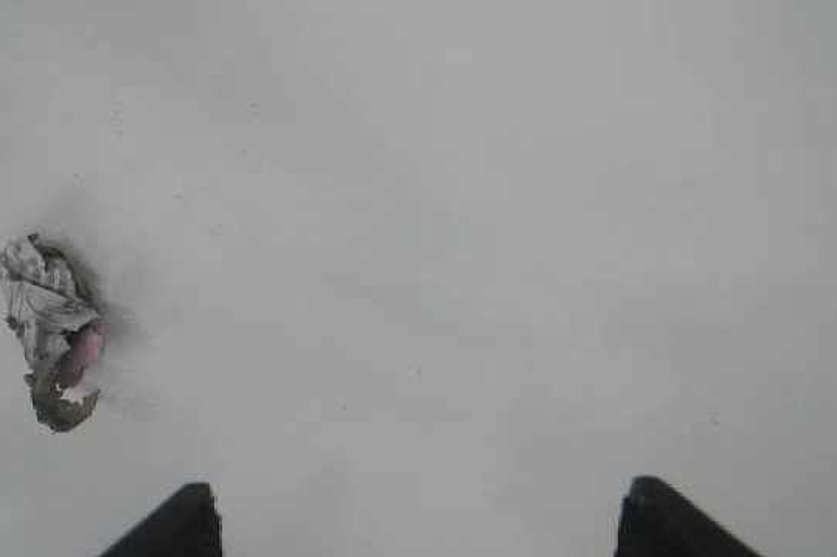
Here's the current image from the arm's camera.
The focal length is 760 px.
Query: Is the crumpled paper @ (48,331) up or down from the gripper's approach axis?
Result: Down
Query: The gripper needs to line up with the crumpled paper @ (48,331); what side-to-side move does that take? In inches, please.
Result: Left by 5.0 inches
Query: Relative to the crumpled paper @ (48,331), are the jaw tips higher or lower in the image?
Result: Lower
